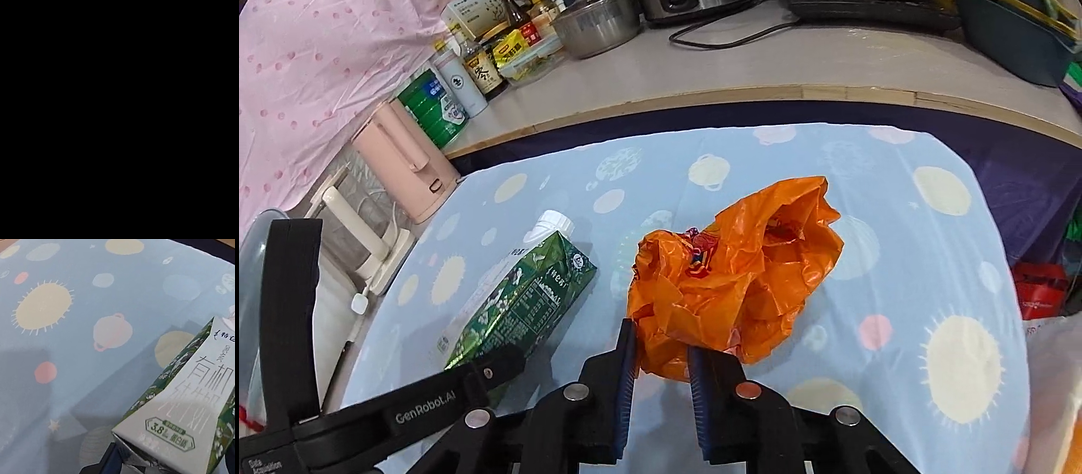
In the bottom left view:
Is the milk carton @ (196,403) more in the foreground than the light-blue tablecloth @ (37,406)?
yes
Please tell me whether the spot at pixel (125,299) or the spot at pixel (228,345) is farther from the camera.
the spot at pixel (125,299)
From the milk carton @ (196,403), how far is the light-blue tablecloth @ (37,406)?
about 11.8 centimetres
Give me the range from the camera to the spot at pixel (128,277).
about 23.1 centimetres
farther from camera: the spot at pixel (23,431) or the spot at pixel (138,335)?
the spot at pixel (138,335)
